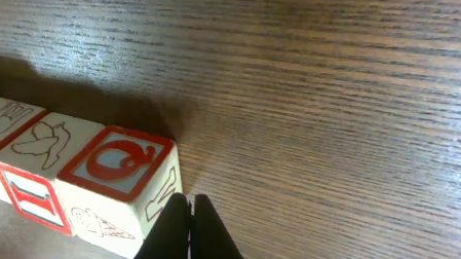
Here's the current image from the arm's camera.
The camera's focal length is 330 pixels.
How far do I need to slide sideways to line up with the pale wooden block at 30,161, in cm? Tell me briefly. Around 5.3 centimeters to the left.
Compute the distance along the gripper's forward axis from the finger tips to the pale wooden block at 30,161. I need it in cm. Tell me briefly. Close to 1.9 centimeters.
